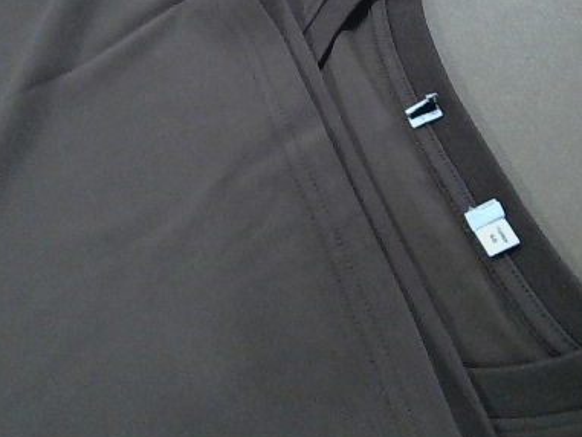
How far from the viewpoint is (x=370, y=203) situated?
277 millimetres

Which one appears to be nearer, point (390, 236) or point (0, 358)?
point (390, 236)

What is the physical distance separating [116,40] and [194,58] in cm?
5.1

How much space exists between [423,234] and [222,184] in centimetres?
9.3

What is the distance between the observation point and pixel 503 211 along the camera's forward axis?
9.93 inches

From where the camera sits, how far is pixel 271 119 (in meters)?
0.305

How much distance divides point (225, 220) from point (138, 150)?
6.2 cm

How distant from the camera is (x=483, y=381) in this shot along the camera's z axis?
0.244 metres

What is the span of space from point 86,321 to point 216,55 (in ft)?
0.436

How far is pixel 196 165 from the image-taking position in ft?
1.039

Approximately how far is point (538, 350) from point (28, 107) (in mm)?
276

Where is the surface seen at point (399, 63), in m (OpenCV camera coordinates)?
(0.045, -0.064, 0.286)

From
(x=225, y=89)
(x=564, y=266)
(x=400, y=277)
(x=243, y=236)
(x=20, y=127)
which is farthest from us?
(x=20, y=127)

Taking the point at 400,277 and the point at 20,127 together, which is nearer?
the point at 400,277

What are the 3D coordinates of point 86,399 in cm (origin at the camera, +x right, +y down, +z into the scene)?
(-8.6, 7.6, 31.1)

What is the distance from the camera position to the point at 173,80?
1.099ft

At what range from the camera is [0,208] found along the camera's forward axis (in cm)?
36.0

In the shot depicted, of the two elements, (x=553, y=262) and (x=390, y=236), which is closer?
(x=553, y=262)

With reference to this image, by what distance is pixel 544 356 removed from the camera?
23.8 centimetres

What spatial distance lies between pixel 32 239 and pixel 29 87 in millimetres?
84

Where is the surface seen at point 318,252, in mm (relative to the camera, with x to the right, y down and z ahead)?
(11, 13, 281)

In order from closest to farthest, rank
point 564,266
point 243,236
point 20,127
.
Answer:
1. point 564,266
2. point 243,236
3. point 20,127

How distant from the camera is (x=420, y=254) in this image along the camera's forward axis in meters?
0.264
